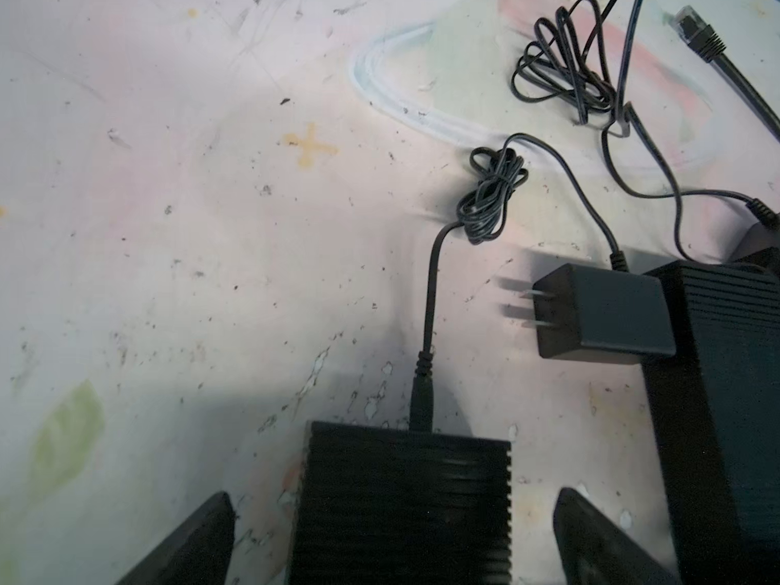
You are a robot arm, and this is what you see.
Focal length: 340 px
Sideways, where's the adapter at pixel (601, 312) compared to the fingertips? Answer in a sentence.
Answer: For the fingers to line up with the adapter at pixel (601, 312), the hand should shift 3.5 inches right.
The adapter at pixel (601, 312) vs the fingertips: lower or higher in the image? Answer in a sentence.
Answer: In the image, the adapter at pixel (601, 312) appears higher than the fingertips.
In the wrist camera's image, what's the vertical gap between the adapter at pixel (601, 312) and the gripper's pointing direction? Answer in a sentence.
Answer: On the wrist cam picture, the adapter at pixel (601, 312) is away from where the fingers aim, vertically, by 0.9 inches up.
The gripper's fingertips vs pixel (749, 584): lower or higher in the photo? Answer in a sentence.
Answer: In the photo, the gripper's fingertips appear higher than pixel (749, 584).
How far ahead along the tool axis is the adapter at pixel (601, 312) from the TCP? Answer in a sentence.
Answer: Depth-wise, along the approach, the adapter at pixel (601, 312) lies in front of the fingers by 2.5 inches.
